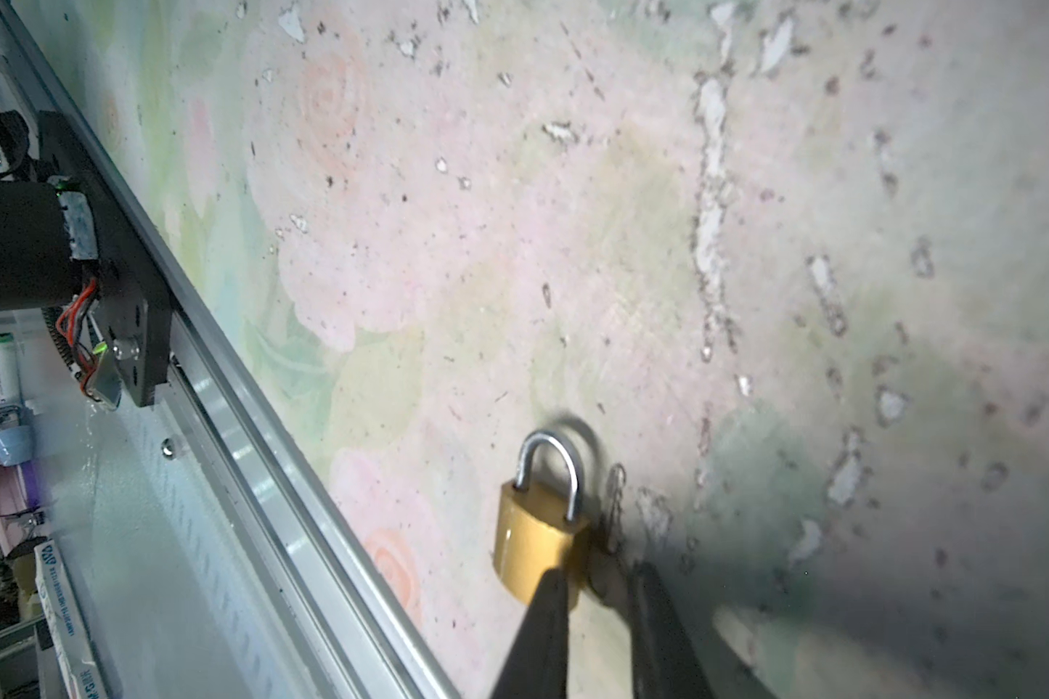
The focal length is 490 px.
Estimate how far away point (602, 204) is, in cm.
9.2
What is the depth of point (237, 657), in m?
0.23
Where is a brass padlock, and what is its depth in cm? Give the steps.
Location: (544, 529)
Endpoints: (499, 513), (590, 523)
Apparent span = sqrt((590 - 499)**2 + (523 - 513)**2) = 92 px
Real span ~ 2.0 cm
Distance from the camera = focal length * real span / apparent span = 490 * 2.0 / 92 = 10.7 cm
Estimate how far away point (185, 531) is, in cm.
25.3
